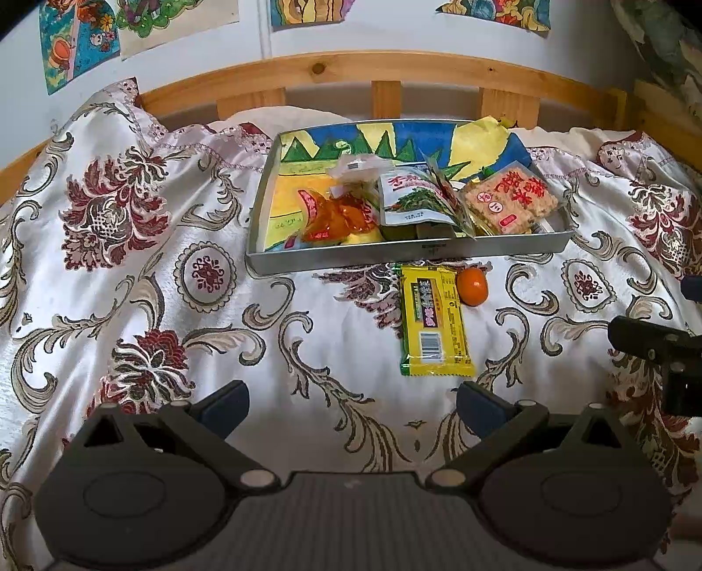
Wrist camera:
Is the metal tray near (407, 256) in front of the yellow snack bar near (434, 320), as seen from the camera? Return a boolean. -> False
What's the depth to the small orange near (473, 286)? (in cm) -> 27
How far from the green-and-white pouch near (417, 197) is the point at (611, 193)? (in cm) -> 29
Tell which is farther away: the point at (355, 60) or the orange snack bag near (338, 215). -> point at (355, 60)
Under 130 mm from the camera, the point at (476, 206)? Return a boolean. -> False
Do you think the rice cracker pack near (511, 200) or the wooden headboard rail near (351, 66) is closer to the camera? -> rice cracker pack
